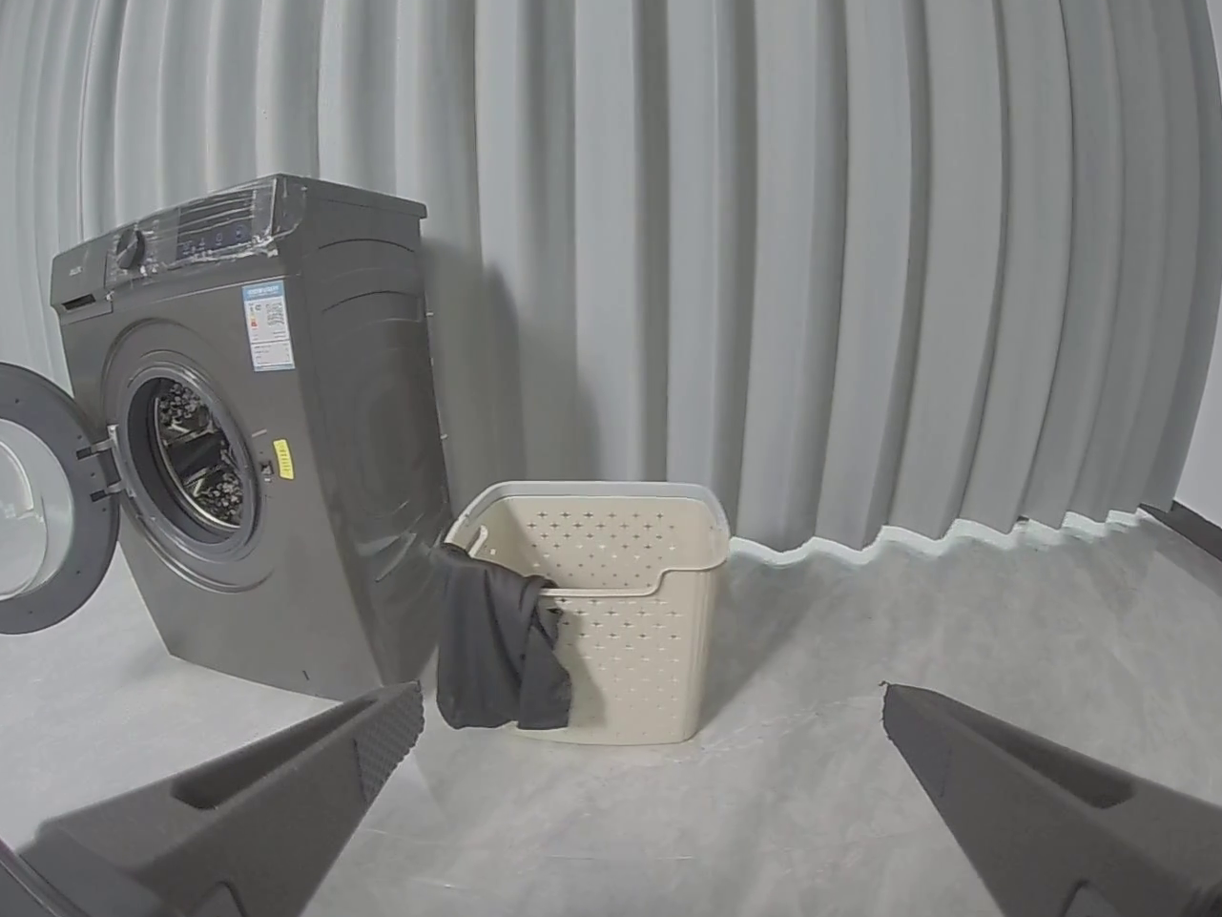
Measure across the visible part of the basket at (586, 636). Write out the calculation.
Actual span ≈ 42.2 cm
Edge pixels: (585, 743), (589, 483)
Apparent span = sqrt((589 - 585)^2 + (743 - 483)^2) = 260 px
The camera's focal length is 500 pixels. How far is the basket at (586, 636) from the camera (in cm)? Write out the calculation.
Distance from the camera = focal length * actual span / apparent span = 500 * 42.2 / 260 = 81.2 cm
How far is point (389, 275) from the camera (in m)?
0.744
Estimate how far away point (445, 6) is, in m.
0.812
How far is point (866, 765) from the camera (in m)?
0.645
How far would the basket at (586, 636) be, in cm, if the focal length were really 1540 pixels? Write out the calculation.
Distance from the camera = focal length * actual span / apparent span = 1540 * 42.2 / 260 = 250.0 cm
